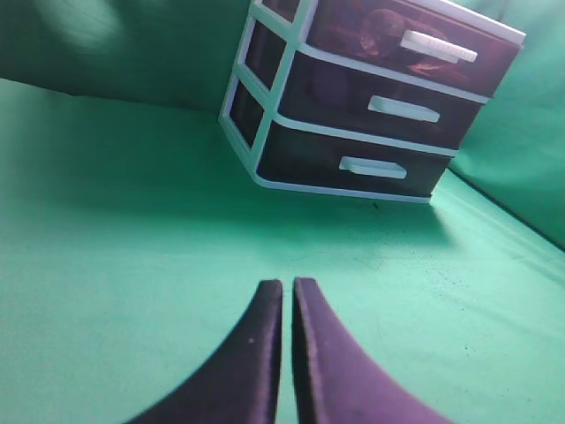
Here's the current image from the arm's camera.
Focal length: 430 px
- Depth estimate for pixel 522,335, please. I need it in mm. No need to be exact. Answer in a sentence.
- Relative to the camera, pixel 522,335 sits at a depth of 497 millimetres.
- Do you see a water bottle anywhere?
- no
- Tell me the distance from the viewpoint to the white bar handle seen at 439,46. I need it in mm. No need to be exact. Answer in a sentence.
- From the lens, the white bar handle seen at 439,46 is about 554 millimetres away.
